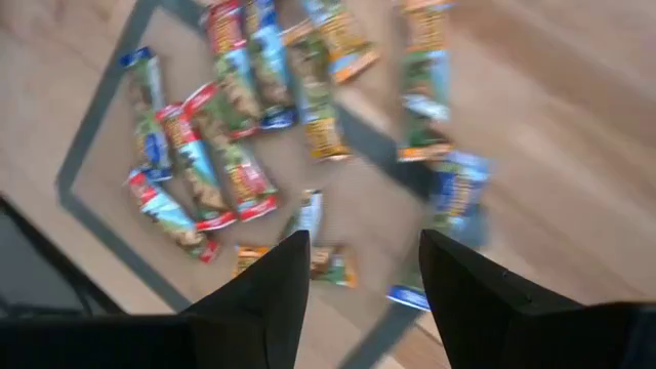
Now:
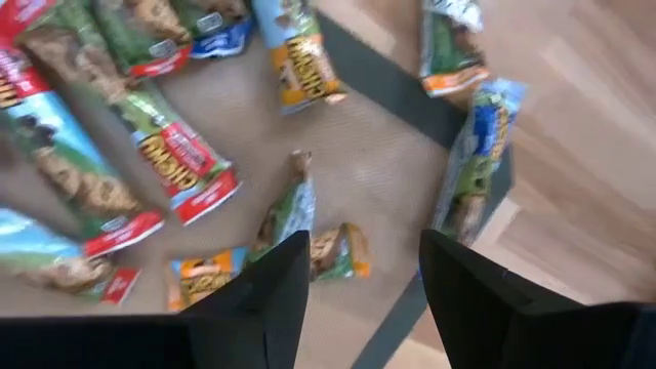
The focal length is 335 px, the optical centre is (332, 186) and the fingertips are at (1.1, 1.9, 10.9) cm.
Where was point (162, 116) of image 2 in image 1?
[242, 158]
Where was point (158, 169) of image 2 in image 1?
[234, 187]
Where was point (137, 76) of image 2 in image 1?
[234, 136]
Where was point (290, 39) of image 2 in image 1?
[312, 120]
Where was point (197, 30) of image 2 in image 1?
[266, 113]
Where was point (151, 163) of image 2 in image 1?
[231, 183]
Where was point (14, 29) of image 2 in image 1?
[191, 111]
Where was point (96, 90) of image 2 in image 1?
[216, 142]
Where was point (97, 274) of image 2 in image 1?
[198, 241]
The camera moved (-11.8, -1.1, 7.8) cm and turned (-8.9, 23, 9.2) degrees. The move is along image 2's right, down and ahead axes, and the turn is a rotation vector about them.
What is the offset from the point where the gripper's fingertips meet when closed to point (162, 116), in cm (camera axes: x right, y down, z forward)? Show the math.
Match in image 1: (242, 158)
Lens distortion: small
Corrected for the turn = (242, 158) rotated by (8.9, -23, -9.2) degrees = (56, 123)
Shift in x = 56 − 162 = -106 px
Pixels from centre = 56 − 332 = -276 px
Depth = (focal length × move right − pixels from centre × move ahead) / shift = (335 × (-11.8) − (-276) × 7.8) / (-106) = (-3953 − (-2152.8)) / (-106) = -1800.2 / (-106) = 17.0 cm
Right of the camera = (x − centre x) × depth / focal length = (162 − 332) × 17.0 / 335 = -8.6 cm
Down from the camera = (y − centre y) × depth / focal length = (116 − 186) × 17.0 / 335 = -3.6 cm
Offset = (right, down, depth) − fingertips = (-8.6, -3.6, 17.0) − (1.1, 1.9, 10.9) = (-9.7, -5.5, 6.1) cm
Would closing now pinch that exact spot? no
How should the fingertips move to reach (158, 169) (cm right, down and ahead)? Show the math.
Match in image 1: (234, 187)
Lens distortion: small
Corrected for the turn = (234, 187) rotated by (8.9, -23, -9.2) degrees = (53, 160)
Shift in x = 53 − 158 = -105 px
Pixels from centre = 53 − 332 = -279 px
Depth = (focal length × move right − pixels from centre × move ahead) / shift = (335 × (-11.8) − (-279) × 7.8) / (-105) = (-3953 − (-2176.2)) / (-105) = -1776.8 / (-105) = 16.9 cm
Right of the camera = (x − centre x) × depth / focal length = (158 − 332) × 16.9 / 335 = -8.8 cm
Down from the camera = (y − centre y) × depth / focal length = (169 − 186) × 16.9 / 335 = -0.9 cm
Offset = (right, down, depth) − fingertips = (-8.8, -0.9, 16.9) − (1.1, 1.9, 10.9) = (-9.9, -2.8, 6.0) cm
Would closing now pinch that exact spot? no
